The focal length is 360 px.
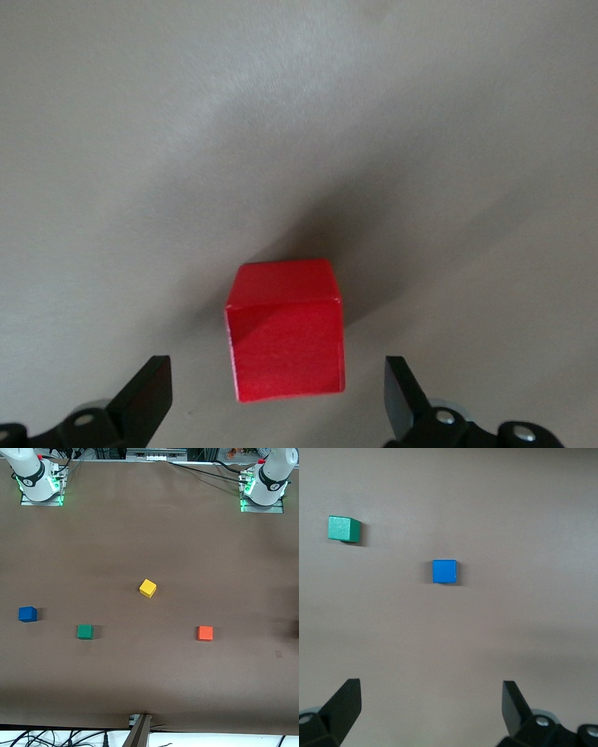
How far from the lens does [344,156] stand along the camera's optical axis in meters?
0.174

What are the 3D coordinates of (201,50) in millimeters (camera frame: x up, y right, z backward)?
(79, -44, -160)

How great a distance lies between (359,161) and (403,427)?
0.374 feet

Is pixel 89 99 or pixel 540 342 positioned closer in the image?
pixel 89 99

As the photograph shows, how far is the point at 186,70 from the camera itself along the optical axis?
162 mm

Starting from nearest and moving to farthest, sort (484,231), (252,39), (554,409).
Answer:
(252,39)
(484,231)
(554,409)

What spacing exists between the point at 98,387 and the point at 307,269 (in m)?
0.136

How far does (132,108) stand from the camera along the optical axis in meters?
0.164

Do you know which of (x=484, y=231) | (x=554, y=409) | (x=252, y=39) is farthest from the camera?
(x=554, y=409)

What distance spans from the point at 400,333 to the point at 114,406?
0.141 meters

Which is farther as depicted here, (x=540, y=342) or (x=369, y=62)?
(x=540, y=342)

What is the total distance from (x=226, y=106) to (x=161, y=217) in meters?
0.062

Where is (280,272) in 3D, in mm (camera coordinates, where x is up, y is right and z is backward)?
(-20, -10, -168)

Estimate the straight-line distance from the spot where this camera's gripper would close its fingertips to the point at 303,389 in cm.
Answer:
2.2

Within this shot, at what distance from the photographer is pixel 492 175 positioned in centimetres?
18.1

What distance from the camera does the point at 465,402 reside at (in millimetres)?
211

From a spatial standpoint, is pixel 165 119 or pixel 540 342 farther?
pixel 540 342

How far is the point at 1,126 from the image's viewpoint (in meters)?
0.163

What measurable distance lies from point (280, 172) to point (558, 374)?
0.652 feet

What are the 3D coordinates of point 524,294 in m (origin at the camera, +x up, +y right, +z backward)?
(-0.036, 0.122, -0.197)

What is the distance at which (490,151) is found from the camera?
178 millimetres

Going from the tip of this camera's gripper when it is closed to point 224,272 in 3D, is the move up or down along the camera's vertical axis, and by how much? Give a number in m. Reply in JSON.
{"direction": "up", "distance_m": 0.040}

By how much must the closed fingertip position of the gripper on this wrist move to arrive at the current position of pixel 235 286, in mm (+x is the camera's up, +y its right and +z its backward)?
(37, -18, 10)

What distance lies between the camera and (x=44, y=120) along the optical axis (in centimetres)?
16.3

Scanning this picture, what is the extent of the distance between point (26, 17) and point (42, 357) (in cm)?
16.4

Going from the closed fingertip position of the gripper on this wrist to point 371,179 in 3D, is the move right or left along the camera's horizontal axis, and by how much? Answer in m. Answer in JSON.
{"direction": "right", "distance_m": 0.044}

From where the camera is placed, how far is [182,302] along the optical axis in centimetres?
18.7
